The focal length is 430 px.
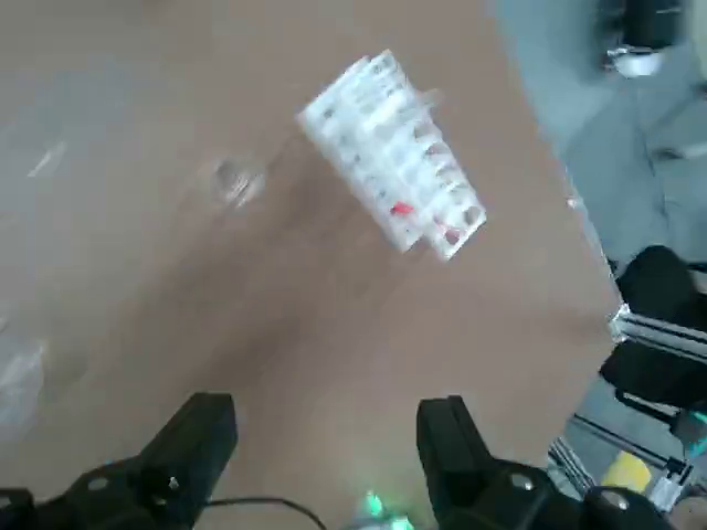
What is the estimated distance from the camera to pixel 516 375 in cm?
73.2

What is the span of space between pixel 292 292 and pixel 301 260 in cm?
4.0

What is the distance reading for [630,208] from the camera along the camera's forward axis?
2138 millimetres

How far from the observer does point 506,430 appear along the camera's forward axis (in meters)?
0.745

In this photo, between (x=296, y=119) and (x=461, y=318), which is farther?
(x=461, y=318)

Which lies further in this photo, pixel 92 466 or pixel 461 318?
pixel 461 318

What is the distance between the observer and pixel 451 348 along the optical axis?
651 mm

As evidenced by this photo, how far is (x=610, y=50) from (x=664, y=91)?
48.5 cm

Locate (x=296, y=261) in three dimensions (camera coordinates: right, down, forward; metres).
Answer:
(-0.072, -0.010, 0.511)

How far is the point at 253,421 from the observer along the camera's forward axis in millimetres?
520

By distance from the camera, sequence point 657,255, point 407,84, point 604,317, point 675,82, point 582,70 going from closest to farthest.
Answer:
point 407,84 < point 604,317 < point 657,255 < point 582,70 < point 675,82

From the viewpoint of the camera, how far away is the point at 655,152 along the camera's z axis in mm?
2146

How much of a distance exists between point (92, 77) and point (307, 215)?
24.7cm

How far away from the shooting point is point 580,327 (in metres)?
0.795

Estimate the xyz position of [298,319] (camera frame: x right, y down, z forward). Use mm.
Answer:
(-71, 61, 525)

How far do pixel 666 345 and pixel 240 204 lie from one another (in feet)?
2.658

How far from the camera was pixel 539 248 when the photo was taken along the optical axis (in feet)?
2.310

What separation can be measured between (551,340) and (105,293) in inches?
27.39

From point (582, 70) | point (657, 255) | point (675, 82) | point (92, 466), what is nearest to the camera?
point (92, 466)

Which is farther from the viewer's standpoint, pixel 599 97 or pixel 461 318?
pixel 599 97

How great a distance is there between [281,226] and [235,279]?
79mm

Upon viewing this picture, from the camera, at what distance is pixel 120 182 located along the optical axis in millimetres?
413

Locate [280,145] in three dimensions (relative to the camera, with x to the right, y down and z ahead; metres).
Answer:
(-0.086, -0.140, 0.479)
